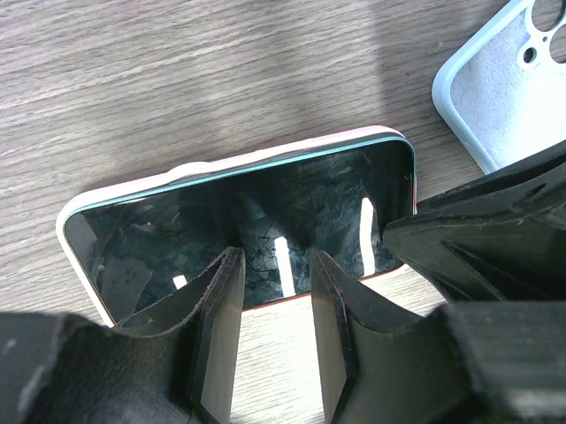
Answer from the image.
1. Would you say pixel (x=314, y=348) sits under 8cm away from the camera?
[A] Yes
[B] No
[B] No
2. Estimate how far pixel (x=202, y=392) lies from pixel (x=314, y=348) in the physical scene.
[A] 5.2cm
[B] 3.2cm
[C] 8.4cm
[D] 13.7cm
[D] 13.7cm
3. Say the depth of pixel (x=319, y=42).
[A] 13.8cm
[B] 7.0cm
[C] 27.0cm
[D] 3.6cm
[A] 13.8cm
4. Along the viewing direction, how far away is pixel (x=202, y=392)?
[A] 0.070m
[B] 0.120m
[A] 0.070m
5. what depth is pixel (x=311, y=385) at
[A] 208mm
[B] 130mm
[A] 208mm
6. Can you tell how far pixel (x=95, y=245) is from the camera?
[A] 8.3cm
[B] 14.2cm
[B] 14.2cm
